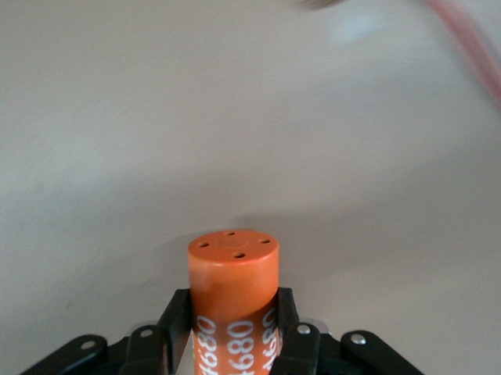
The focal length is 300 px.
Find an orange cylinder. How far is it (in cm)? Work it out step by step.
Position in the image: (232, 263)
Opposite edges: (192, 302), (275, 302)
Span in the image = 275 - 192 = 83 px
True span ≈ 3.9 cm
Depth = focal length * true span / span in the image = 300 * 3.9 / 83 = 14.1 cm
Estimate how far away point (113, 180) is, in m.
0.188
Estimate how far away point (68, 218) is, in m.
0.192
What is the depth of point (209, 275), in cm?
13.0
